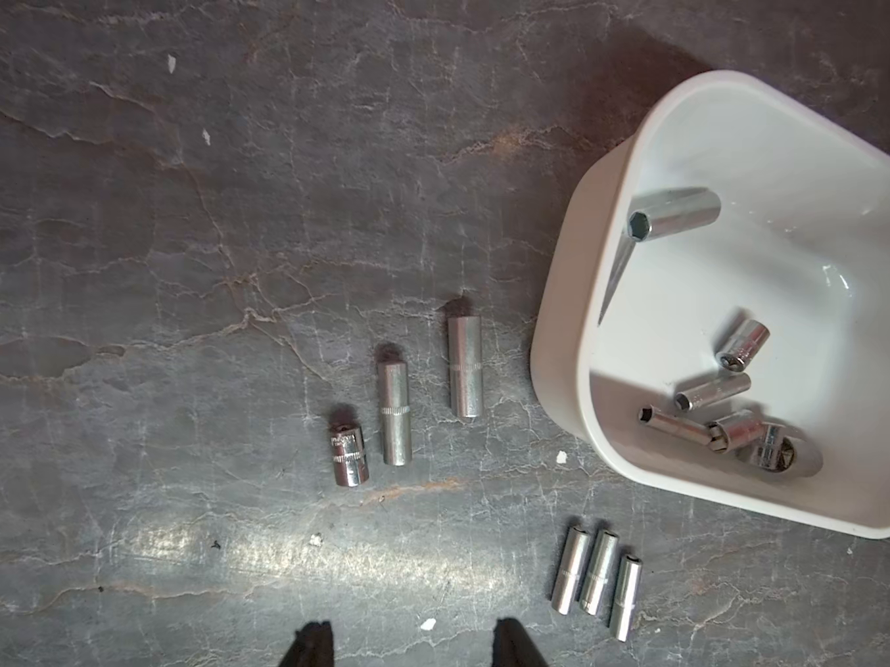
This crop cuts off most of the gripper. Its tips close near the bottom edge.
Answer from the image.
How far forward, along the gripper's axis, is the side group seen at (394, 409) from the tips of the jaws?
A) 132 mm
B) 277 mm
A

